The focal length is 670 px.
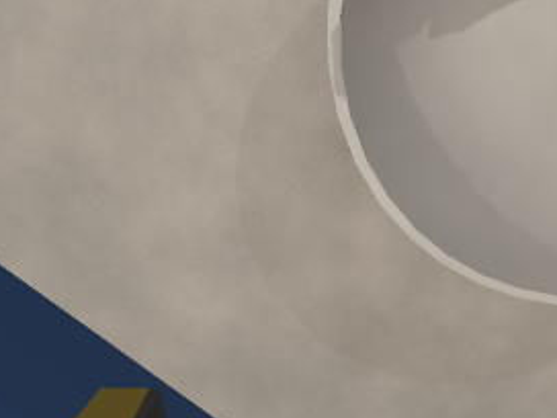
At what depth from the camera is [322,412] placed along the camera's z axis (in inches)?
11.38

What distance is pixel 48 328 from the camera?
0.672m

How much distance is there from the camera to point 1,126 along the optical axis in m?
0.256

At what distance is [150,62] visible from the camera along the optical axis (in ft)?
0.774
